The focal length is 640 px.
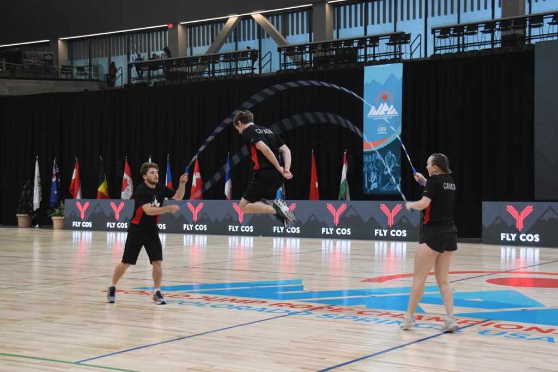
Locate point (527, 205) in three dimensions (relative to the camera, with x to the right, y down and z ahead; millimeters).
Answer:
(6373, 496, 16453)

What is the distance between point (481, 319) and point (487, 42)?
15102 millimetres

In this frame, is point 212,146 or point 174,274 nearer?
point 174,274

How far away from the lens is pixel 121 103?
26188 millimetres

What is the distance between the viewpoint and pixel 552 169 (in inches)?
714

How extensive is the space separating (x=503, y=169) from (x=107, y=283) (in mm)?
13804

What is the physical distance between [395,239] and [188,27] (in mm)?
14916

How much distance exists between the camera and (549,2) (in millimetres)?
21078

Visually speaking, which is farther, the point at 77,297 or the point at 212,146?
the point at 212,146

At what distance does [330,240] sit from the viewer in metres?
18.5

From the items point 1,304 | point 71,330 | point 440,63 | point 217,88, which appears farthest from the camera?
point 217,88

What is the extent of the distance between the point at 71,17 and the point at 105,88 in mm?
4979

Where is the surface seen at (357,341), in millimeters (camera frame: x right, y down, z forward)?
(698, 1389, 5734)

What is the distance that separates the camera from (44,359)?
5047 millimetres

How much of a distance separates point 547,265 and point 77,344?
9.43 m

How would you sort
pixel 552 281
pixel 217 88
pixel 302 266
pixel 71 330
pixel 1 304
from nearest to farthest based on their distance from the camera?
pixel 71 330 → pixel 1 304 → pixel 552 281 → pixel 302 266 → pixel 217 88

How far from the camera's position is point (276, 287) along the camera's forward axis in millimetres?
9219

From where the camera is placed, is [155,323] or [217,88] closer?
[155,323]

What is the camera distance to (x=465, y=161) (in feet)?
66.0

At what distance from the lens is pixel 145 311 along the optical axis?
726cm

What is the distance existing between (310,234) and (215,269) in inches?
331

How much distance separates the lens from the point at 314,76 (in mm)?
22203

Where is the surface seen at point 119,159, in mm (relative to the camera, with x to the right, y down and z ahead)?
(-6526, -1082, 26297)
